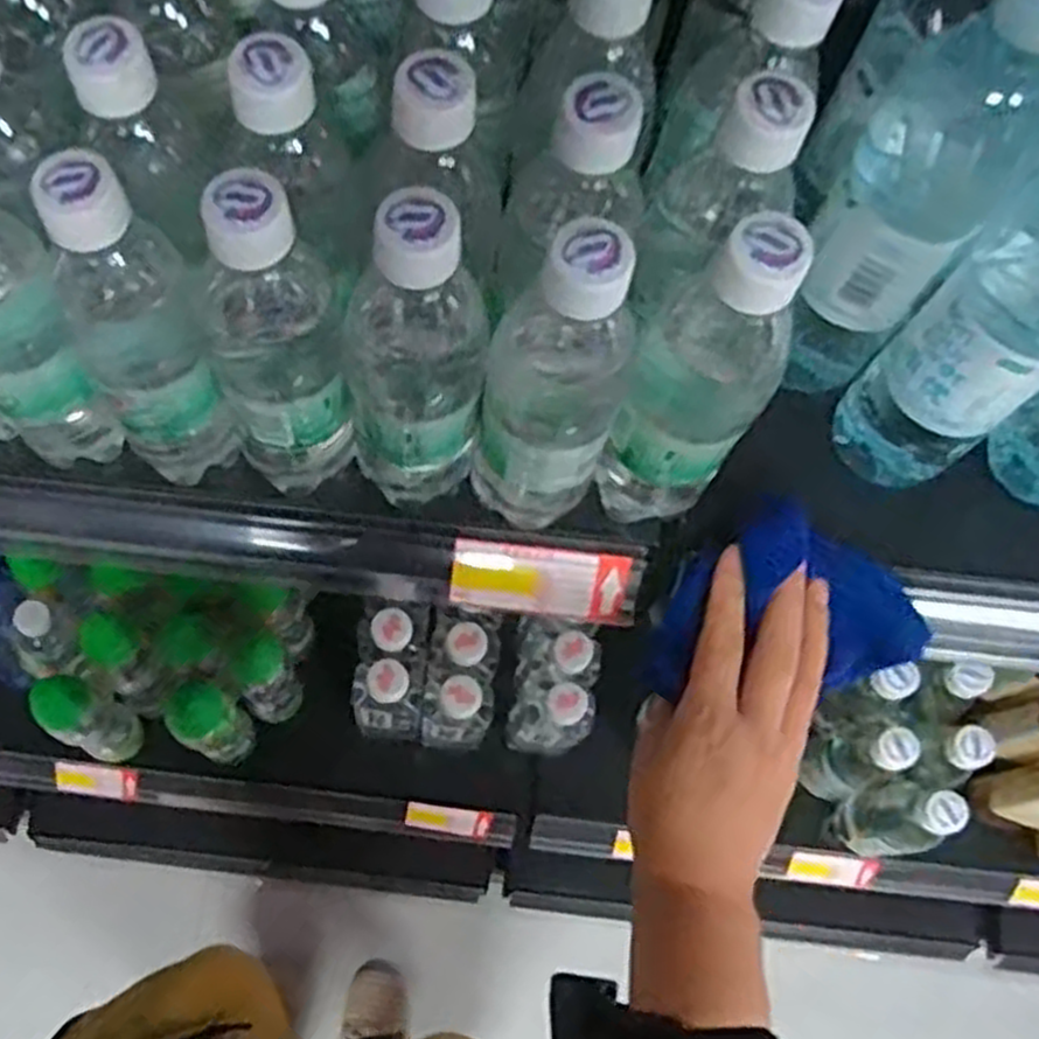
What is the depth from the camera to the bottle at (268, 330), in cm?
40.9
